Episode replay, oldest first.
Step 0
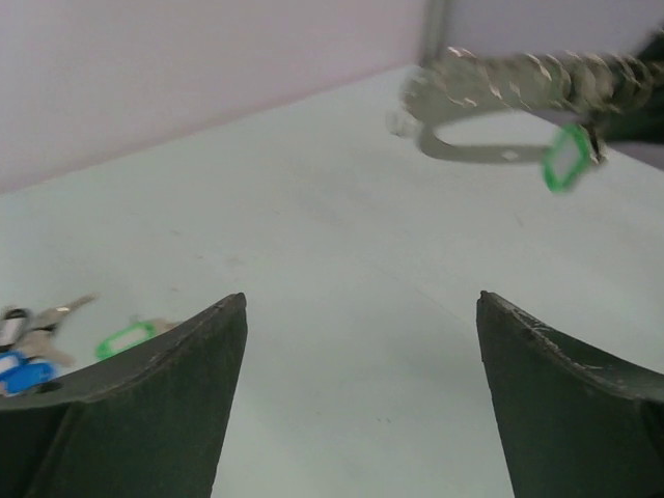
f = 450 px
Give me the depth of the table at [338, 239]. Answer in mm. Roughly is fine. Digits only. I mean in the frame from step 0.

494

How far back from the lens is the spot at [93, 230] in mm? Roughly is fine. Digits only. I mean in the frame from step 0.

507

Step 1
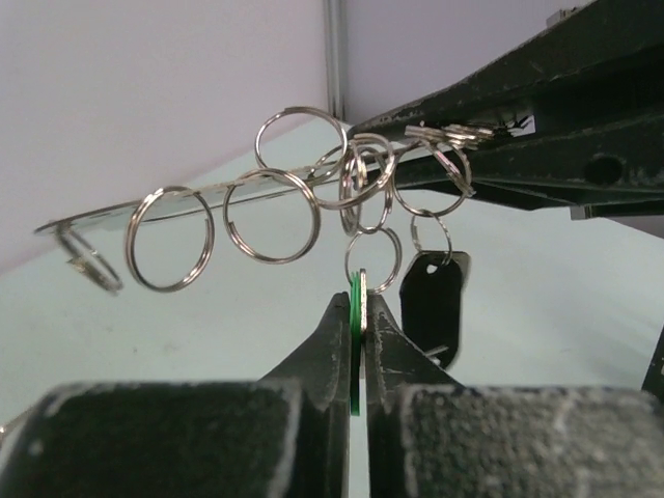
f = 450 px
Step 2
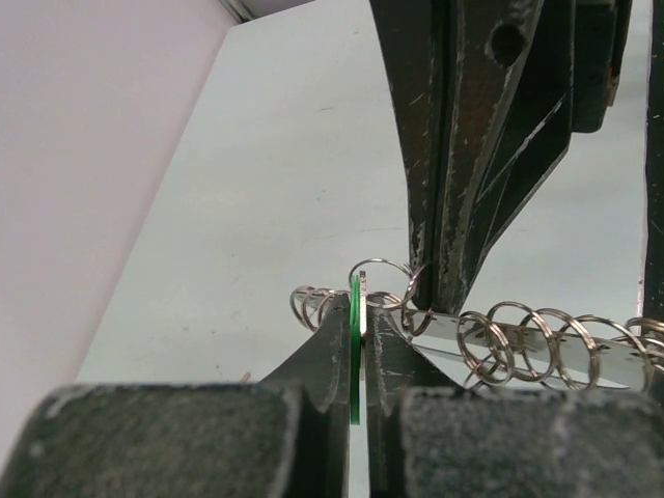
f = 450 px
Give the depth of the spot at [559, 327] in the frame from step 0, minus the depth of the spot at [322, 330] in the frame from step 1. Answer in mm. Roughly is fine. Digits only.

289

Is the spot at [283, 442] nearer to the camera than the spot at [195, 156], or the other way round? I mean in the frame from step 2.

spot at [283, 442]

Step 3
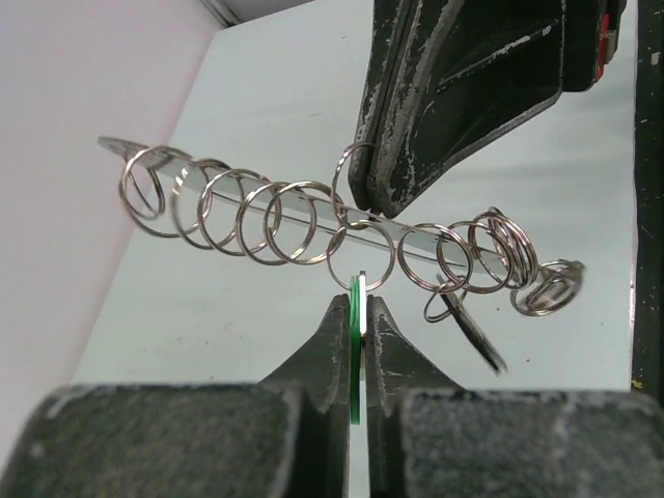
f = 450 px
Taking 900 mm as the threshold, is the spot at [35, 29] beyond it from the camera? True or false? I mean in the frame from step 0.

False.

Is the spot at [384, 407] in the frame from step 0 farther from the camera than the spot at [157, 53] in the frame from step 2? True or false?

False.

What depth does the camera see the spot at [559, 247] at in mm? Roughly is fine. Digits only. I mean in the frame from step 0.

481

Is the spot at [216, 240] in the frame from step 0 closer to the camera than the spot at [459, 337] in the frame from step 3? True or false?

False.

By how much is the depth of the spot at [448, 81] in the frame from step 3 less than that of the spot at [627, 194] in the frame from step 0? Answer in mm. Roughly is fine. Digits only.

431

